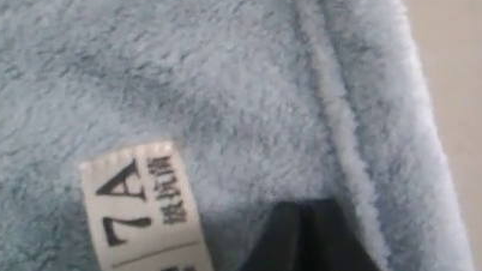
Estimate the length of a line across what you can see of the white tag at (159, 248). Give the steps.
Actual size ~ 2.0 cm
Edges: (101, 267), (202, 235)
Apparent size = sqrt((202 - 101)**2 + (267 - 235)**2) = 106 px
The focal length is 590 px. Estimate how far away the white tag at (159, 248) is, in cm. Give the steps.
Distance = focal length * actual size / apparent size = 590 * 2.0 / 106 = 11.1 cm
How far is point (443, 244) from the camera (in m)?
0.111
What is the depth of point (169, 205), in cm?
11.3
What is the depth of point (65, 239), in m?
0.113
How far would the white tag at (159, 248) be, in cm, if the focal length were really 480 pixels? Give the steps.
Distance = focal length * actual size / apparent size = 480 * 2.0 / 106 = 9.1 cm
